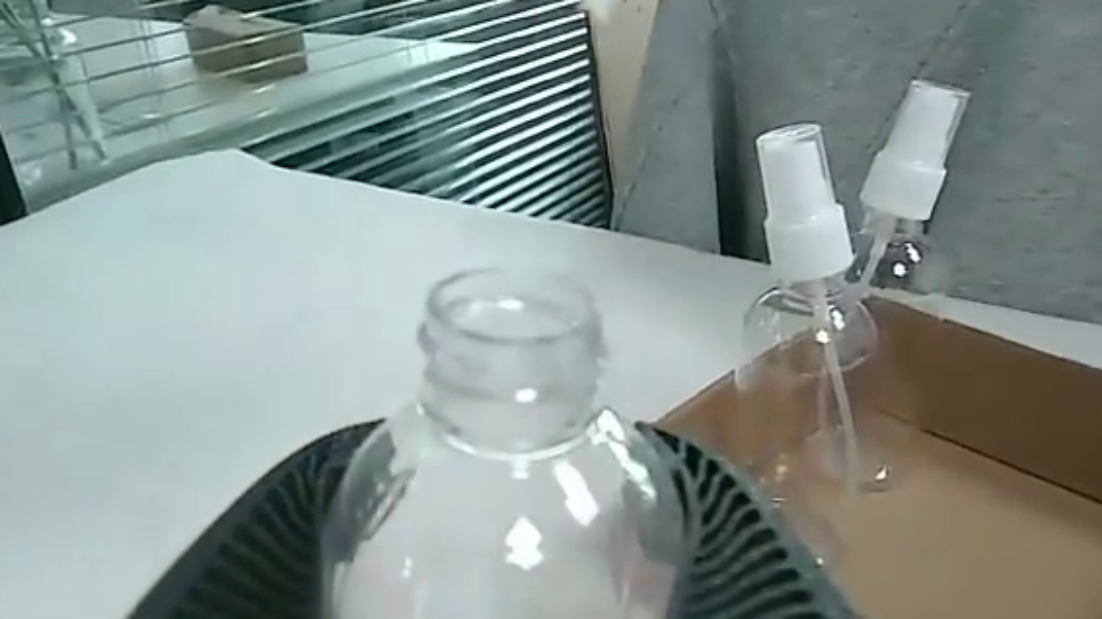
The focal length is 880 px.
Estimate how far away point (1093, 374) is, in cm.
31.2
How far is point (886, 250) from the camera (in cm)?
29.6
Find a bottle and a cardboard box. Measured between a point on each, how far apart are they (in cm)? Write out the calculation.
Bottle: pixel (503, 530), depth ~ 9.6 cm
Cardboard box: pixel (988, 569), depth ~ 29.6 cm
Difference in the image plane ~ 16.9 cm
Depth difference = 29.6 - 9.6 = 20.0 cm
Total distance = sqrt(difference in the image plane**2 + depth difference**2) = sqrt(16.9**2 + 20.0**2) = 26.2 cm
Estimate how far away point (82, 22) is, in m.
0.76
